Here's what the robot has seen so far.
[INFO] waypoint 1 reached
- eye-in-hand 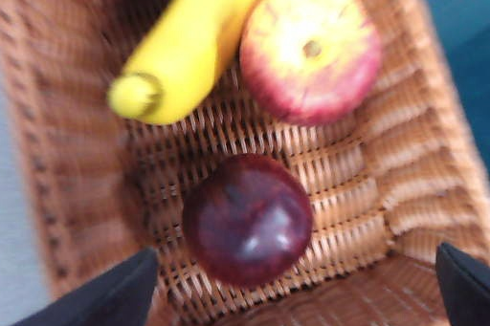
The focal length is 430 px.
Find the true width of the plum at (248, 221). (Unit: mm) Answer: 56 mm
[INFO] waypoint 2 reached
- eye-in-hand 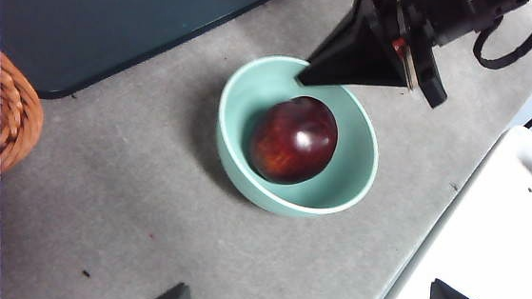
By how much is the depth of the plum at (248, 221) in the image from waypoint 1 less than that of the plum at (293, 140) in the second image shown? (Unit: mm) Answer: 112 mm
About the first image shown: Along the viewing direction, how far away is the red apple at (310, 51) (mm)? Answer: 196 mm
